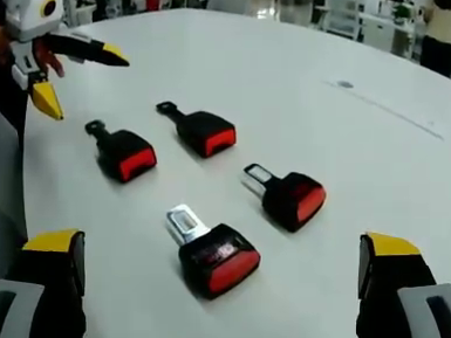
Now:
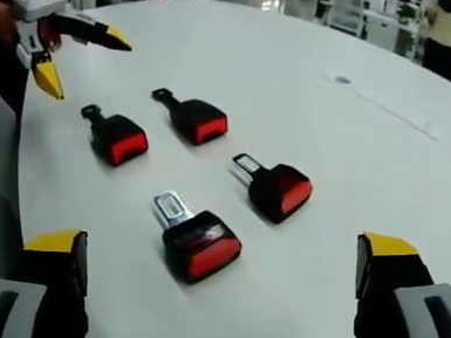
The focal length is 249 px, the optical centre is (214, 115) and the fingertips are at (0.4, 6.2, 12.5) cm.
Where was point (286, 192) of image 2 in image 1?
[300, 200]
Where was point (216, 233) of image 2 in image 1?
[233, 246]
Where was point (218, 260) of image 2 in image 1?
[237, 273]
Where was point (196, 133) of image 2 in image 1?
[204, 146]
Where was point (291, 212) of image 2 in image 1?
[306, 220]
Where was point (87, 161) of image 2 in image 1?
[94, 179]
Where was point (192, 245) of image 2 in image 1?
[210, 260]
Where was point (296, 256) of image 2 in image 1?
[315, 264]
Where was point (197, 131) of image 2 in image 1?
[205, 143]
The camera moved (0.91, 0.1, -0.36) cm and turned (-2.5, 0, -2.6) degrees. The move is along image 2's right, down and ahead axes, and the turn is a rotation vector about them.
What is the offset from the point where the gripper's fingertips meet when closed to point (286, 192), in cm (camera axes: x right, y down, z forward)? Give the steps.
Same point in image 1: (300, 200)
Lens distortion: too large to triangulate
Estimated depth ≈ 20.9 cm
Right of the camera ≈ 6.5 cm
Down from the camera ≈ 6.9 cm
From the fingertips = (right, down, depth) - fingertips = (6.5, 6.9, 20.9) - (0.4, 6.2, 12.5) = (6.1, 0.7, 8.4) cm
Between the fingers? no
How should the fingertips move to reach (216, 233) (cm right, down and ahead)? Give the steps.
Same point in image 1: (233, 246)
Lens distortion: too large to triangulate
Estimated depth ≈ 17.5 cm
Right of the camera ≈ 0.1 cm
Down from the camera ≈ 9.0 cm
From the fingertips = (right, down, depth) - fingertips = (0.1, 9.0, 17.5) - (0.4, 6.2, 12.5) = (-0.3, 2.8, 5.0) cm
Between the fingers? no
